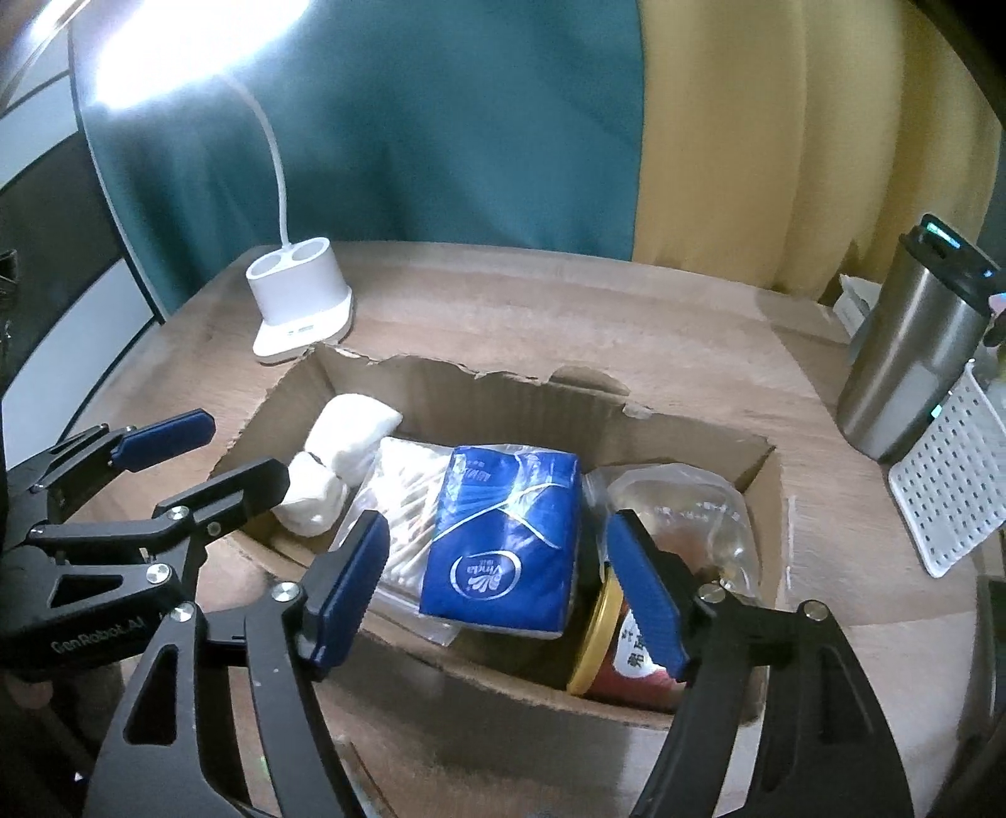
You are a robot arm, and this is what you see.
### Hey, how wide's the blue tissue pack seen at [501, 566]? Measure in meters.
The blue tissue pack seen at [501, 566]: about 0.056 meters.

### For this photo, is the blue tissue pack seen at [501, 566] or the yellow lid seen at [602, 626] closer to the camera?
The yellow lid, I think.

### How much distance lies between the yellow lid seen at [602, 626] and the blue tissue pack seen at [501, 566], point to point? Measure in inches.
About 1.7 inches.

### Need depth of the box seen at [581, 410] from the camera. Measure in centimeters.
Roughly 17.3 centimeters from the viewpoint.

